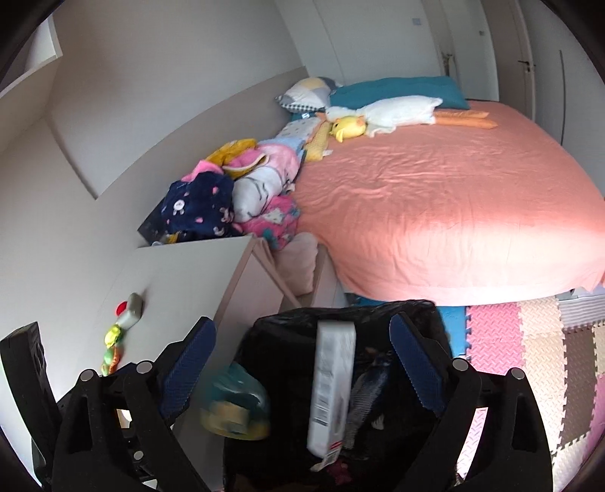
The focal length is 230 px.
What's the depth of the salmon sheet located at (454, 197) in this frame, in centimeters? 67 centimeters from the camera.
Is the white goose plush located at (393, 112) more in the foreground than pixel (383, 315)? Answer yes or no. No.
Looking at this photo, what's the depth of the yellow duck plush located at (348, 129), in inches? About 46 inches from the camera.
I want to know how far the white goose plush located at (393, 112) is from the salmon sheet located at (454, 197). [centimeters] Looks like 75 centimeters.
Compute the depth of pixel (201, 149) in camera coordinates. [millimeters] 853 millimeters from the camera.
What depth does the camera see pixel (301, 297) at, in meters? The camera is 0.67 meters from pixel (301, 297).
